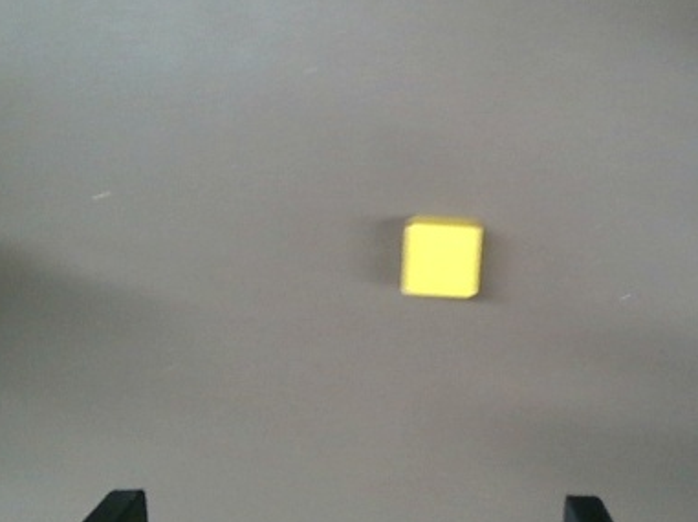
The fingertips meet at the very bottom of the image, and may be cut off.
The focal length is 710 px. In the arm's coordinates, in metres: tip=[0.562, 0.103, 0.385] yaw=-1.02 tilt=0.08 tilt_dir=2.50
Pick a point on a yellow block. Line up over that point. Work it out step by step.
Yellow block: pixel (444, 248)
Where the gripper would land: (425, 267)
Error right in the picture ≈ 0.013 m
Error up in the picture ≈ 0.014 m
Picture right, in the arm's axes = (cos(yaw), sin(yaw)) = (cos(-1.02), sin(-1.02)) = (0.523, -0.852)
Picture up, in the arm's axes = (-sin(yaw), cos(yaw)) = (0.852, 0.523)
Move = error right · picture right + error up · picture up = 0.013 · (0.523, -0.852) + 0.014 · (0.852, 0.523) = (0.019, -0.004) m
Goal = tip + move = (0.562, 0.103) + (0.019, -0.004) = (0.581, 0.099) m
Length of the move = √(0.019² + (-0.004)²) = 0.019 m
Lined up before the move (within 0.02 m)? 0.019 < 0.02, so yes
